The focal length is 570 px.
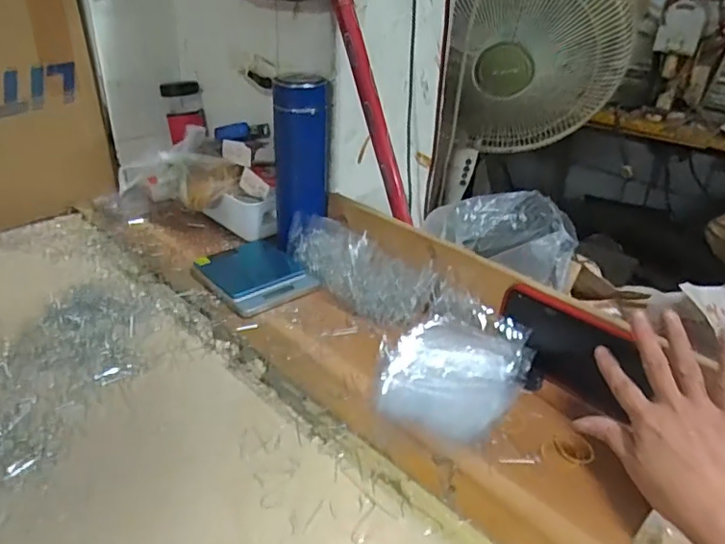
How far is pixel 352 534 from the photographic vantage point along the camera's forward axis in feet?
1.345

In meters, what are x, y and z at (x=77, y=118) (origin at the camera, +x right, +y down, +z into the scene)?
(-0.395, -0.213, 0.793)

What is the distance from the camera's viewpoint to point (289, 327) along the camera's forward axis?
0.611 meters

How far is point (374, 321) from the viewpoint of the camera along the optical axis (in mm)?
625

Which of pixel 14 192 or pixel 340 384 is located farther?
pixel 14 192

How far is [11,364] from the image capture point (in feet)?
1.779

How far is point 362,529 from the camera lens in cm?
41.4

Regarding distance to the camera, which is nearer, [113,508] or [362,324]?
[113,508]

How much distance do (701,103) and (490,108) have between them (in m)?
1.295

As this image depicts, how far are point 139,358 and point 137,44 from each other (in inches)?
19.16

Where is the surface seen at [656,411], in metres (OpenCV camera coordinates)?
(0.222, 0.106, 0.433)

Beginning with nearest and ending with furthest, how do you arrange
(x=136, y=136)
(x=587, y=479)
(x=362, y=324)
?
(x=587, y=479)
(x=362, y=324)
(x=136, y=136)

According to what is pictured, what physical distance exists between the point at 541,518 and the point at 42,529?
1.189 ft

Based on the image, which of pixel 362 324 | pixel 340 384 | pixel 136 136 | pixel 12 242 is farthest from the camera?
pixel 136 136

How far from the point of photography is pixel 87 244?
74.3 cm

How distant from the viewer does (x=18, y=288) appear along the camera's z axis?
25.91 inches

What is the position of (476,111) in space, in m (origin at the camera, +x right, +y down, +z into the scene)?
(0.224, -0.317, 1.126)

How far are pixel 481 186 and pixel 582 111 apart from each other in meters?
1.718

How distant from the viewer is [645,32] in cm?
201.6

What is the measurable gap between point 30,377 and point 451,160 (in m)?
0.972

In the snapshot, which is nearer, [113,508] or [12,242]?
[113,508]

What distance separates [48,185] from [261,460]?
0.571 metres

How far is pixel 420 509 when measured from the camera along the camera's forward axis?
42.9cm
